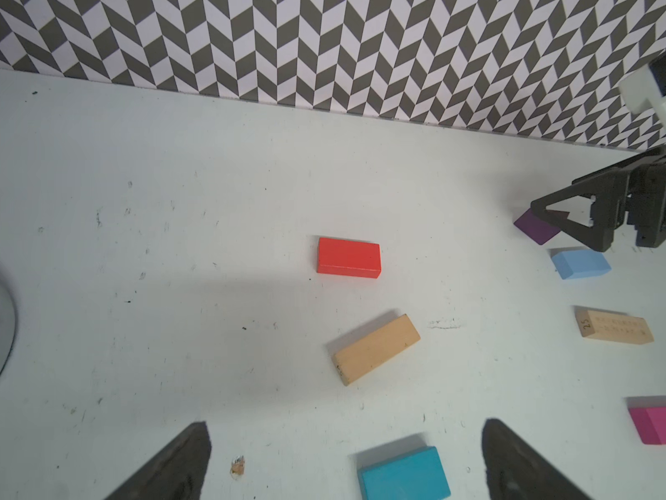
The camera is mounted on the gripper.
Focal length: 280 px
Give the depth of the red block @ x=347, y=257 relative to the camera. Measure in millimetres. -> about 265 millimetres
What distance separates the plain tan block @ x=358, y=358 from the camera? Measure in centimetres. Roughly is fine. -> about 22 centimetres
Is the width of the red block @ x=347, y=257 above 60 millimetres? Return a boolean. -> false
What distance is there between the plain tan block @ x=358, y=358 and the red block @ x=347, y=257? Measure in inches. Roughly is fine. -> about 3 inches
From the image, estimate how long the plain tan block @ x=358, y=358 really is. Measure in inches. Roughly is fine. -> about 3 inches
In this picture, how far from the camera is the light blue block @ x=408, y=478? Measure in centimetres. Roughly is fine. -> about 19 centimetres
